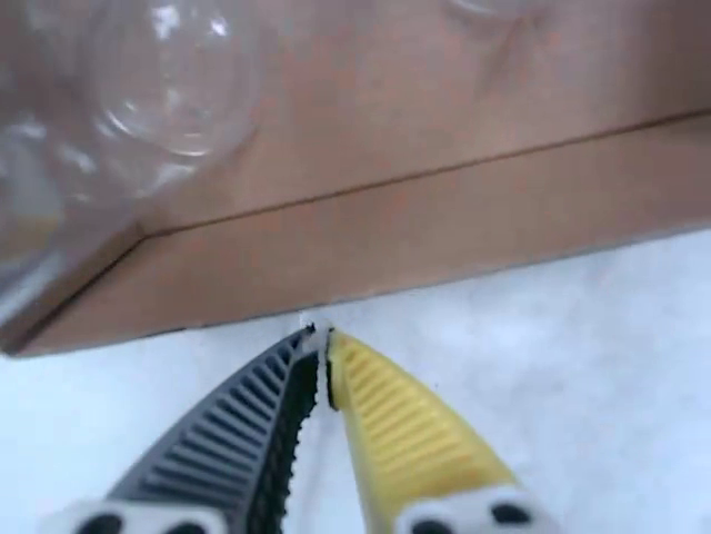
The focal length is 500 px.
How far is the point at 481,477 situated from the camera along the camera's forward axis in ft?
0.283

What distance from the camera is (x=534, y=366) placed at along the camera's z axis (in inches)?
5.56

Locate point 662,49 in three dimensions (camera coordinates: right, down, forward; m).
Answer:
(0.066, -0.047, 0.107)

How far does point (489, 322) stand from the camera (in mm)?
136

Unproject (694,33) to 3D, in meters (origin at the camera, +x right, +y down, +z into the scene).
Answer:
(0.072, -0.050, 0.106)

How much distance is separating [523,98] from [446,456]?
0.078 metres

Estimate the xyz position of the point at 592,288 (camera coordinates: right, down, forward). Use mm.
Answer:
(61, 5, 131)

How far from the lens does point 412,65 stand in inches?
4.40

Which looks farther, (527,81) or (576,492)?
(576,492)

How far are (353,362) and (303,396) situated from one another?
0.014 meters

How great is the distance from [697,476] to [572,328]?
71 mm

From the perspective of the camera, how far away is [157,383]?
0.489 ft

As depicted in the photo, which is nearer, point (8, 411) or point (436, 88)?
point (436, 88)

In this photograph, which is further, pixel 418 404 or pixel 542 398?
pixel 542 398

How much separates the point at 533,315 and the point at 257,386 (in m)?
0.075

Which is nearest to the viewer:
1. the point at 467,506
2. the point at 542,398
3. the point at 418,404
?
the point at 467,506

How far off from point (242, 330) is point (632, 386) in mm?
111

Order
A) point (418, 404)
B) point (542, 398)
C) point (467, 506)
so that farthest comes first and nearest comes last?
point (542, 398), point (418, 404), point (467, 506)

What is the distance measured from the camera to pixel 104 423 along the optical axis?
0.156m

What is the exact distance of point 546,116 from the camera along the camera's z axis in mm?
114

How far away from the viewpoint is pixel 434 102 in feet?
0.377

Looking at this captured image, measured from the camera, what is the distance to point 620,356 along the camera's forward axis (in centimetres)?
13.9

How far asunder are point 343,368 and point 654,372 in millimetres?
89
